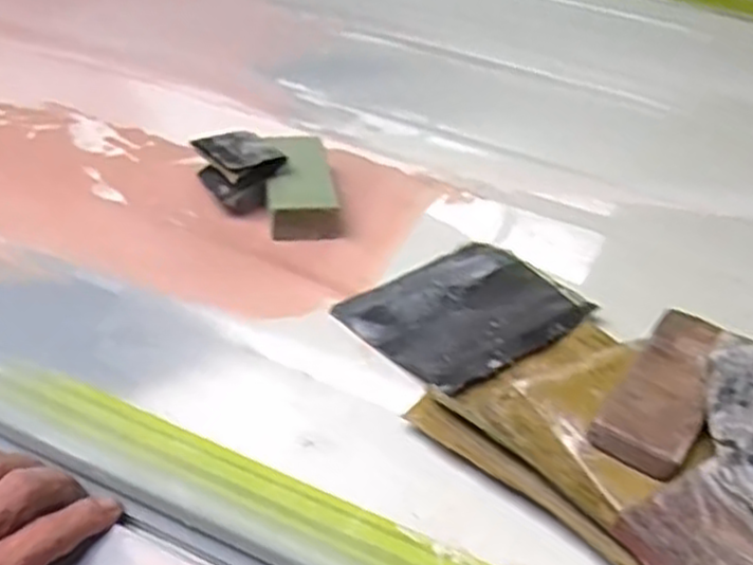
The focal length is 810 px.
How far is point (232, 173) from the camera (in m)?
0.607
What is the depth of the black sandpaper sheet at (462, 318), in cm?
53.9
